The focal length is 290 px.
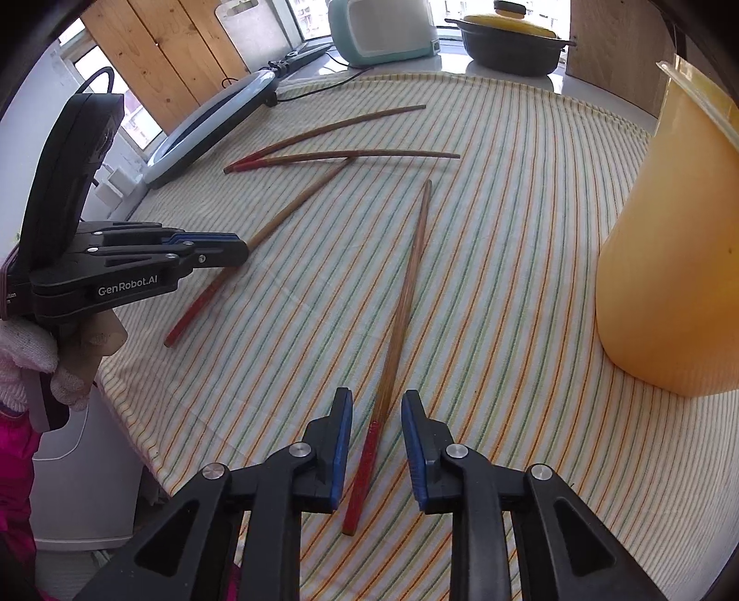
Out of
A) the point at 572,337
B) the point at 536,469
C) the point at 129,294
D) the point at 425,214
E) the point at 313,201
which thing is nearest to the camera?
the point at 536,469

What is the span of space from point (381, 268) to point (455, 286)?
0.144 feet

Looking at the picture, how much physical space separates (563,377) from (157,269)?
209 millimetres

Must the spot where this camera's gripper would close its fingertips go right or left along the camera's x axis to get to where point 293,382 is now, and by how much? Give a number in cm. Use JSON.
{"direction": "left", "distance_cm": 4.3}

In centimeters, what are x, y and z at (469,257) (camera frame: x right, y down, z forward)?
(5.6, -3.6, 15.4)

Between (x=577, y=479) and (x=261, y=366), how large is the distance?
184 millimetres

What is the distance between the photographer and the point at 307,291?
0.549 feet

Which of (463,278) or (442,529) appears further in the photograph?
(463,278)

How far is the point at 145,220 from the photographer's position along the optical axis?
0.257 metres

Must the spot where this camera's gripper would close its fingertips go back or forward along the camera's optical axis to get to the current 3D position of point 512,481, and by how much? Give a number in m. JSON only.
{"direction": "back", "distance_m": 0.063}

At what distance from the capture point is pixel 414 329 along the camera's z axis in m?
0.146

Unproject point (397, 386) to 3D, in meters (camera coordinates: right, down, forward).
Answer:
(0.013, 0.032, 0.136)

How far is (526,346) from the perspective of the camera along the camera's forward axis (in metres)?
0.130

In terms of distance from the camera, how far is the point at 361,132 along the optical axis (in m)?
0.222

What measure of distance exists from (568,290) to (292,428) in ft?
0.562

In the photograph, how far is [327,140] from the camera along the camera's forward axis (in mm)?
227

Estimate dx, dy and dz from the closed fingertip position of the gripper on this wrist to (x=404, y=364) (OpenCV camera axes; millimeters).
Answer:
(15, -15, 11)

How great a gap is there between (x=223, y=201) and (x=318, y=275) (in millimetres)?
148

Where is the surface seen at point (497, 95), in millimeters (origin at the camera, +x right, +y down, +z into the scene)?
(138, -247, 217)

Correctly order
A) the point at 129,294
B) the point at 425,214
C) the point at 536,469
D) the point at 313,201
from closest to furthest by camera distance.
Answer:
the point at 536,469 → the point at 129,294 → the point at 425,214 → the point at 313,201

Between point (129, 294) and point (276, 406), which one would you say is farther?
point (276, 406)

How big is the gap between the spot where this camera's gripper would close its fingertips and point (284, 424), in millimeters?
53

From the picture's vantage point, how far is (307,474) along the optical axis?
71mm

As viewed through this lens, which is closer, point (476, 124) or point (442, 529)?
point (442, 529)

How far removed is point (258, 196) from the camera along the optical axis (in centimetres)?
21.5

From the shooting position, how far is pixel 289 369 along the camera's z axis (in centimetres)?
15.2

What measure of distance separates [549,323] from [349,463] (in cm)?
12.6
